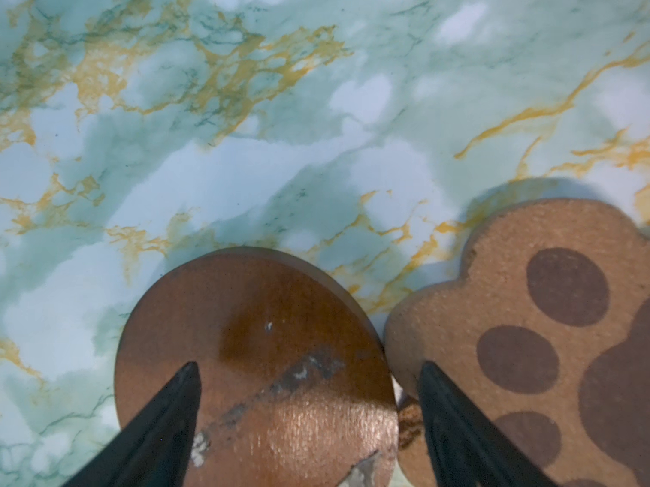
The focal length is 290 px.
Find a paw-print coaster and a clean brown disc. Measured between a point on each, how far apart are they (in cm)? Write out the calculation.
Paw-print coaster: pixel (561, 331), depth: about 9.2 cm
Clean brown disc: pixel (247, 311), depth: about 10.4 cm
Gap across the image: about 10.2 cm
Depth gap = 10.4 - 9.2 = 1.2 cm
Straight-line distance = sqrt(gap across the image^2 + depth gap^2) = sqrt(10.2^2 + 1.2^2) = 10.3 cm
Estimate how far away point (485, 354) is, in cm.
9.6
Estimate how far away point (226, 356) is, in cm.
10.7
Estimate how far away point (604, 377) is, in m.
0.090
